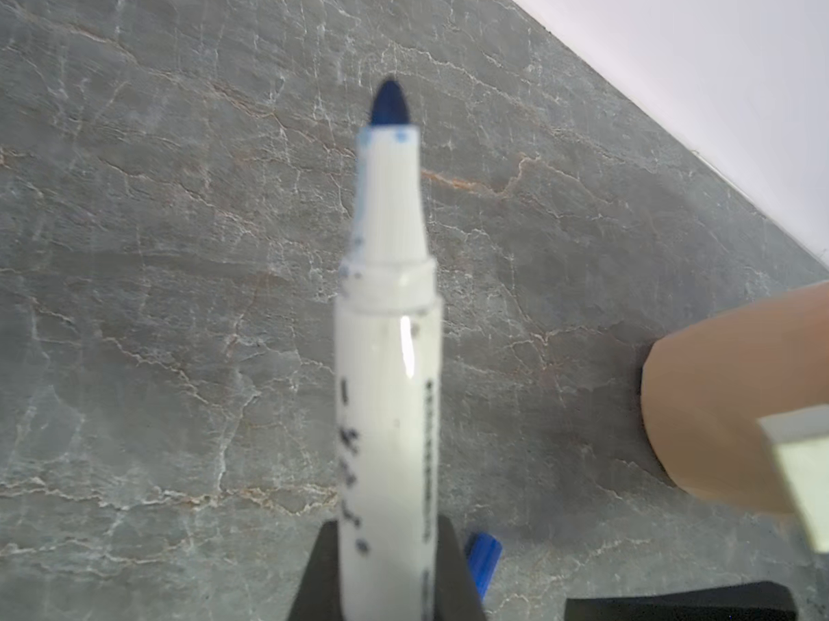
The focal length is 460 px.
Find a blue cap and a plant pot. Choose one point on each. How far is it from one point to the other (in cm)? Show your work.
Blue cap: at (486, 550), depth ≈ 22.7 cm
Plant pot: at (770, 358), depth ≈ 24.7 cm
Gap in the image plane ≈ 17.8 cm
Depth gap = 24.7 − 22.7 = 2.0 cm
Straight-line distance = √(gap in the image plane² + depth gap²) = √(17.8² + 2.0²) = 17.9 cm
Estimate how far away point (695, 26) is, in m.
0.383
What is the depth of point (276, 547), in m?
0.191
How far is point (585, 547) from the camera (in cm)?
26.8
